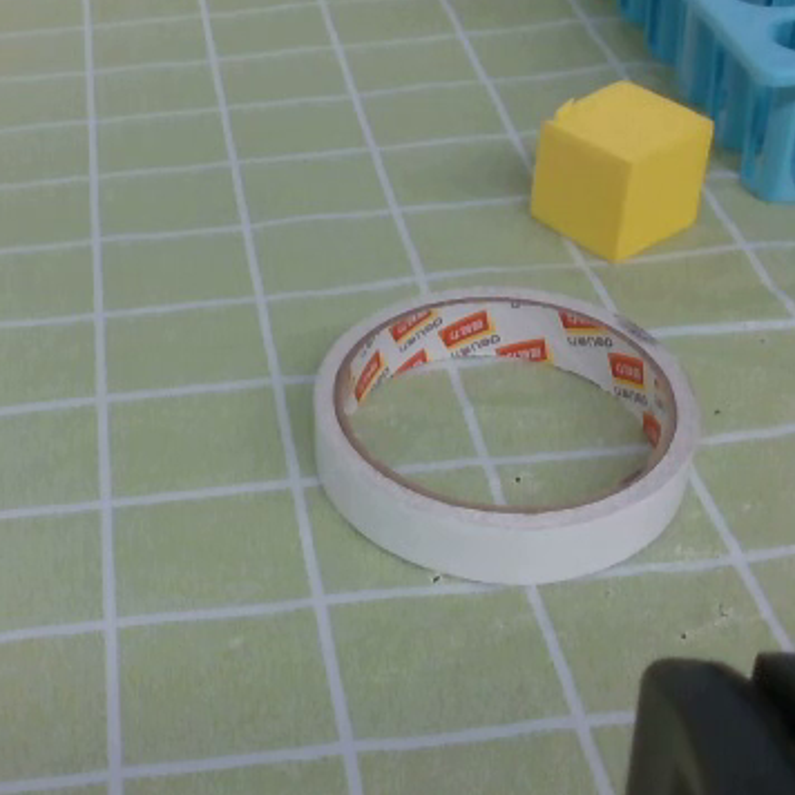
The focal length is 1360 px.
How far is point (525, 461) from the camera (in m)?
0.348
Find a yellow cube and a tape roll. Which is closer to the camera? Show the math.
Yellow cube: at (624, 152), depth ≈ 39.5 cm
Tape roll: at (494, 543), depth ≈ 31.1 cm
Comparison: 31.1 < 39.5
Closer to the camera: tape roll
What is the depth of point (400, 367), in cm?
37.7
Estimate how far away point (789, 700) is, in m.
0.103
